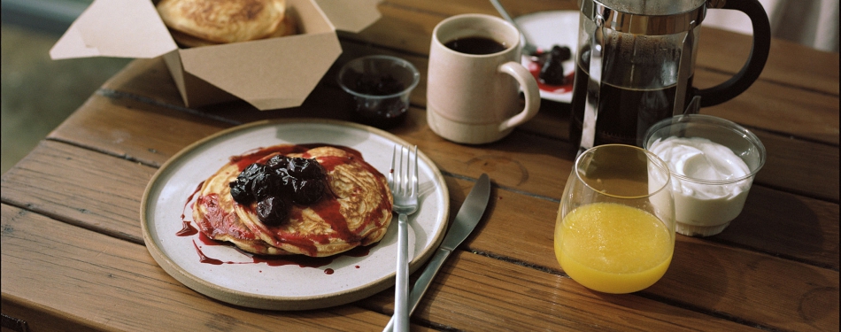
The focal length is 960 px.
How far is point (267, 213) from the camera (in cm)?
72.1
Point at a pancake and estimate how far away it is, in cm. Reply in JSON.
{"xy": [304, 223], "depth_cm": 73.2}
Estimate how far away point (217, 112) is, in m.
0.915
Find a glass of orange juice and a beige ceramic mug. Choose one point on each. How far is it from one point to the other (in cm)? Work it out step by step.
Glass of orange juice: pixel (615, 220), depth ≈ 69.4 cm
Beige ceramic mug: pixel (477, 80), depth ≈ 82.3 cm
Gap in the image plane ≈ 14.6 cm
Depth gap = 82.3 - 69.4 = 12.9 cm
Straight-line distance = √(gap in the image plane² + depth gap²) = √(14.6² + 12.9²) = 19.5 cm
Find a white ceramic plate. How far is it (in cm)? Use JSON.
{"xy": [287, 276], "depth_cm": 71.5}
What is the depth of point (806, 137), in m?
0.898
